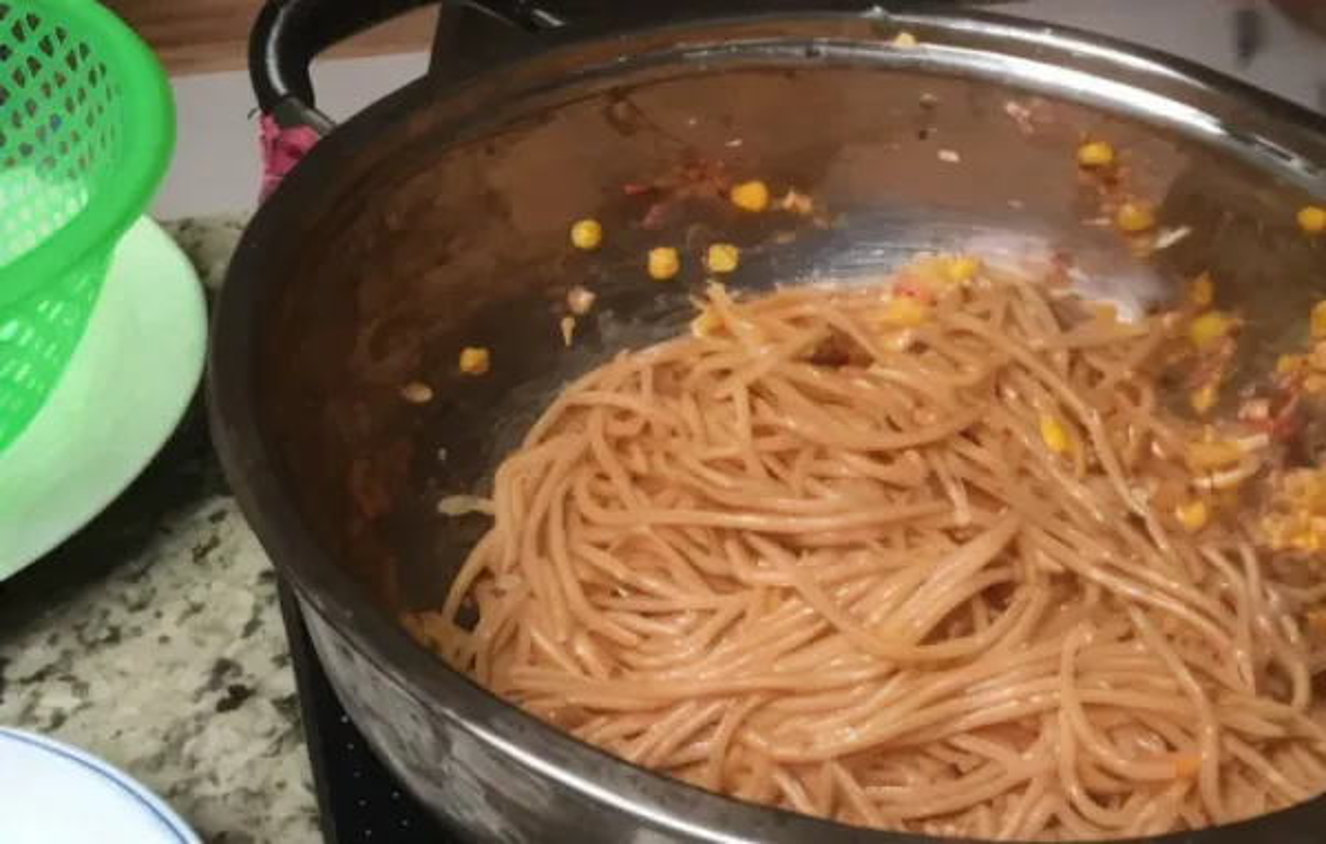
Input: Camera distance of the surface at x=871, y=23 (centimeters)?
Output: 76.4
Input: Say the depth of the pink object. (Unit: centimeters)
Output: 72.5
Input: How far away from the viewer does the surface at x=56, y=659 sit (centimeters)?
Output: 67.6
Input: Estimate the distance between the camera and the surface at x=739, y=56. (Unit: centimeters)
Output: 76.8
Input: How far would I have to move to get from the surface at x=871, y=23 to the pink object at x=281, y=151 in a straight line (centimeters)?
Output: 21.1
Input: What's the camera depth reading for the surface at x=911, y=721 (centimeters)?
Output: 67.0
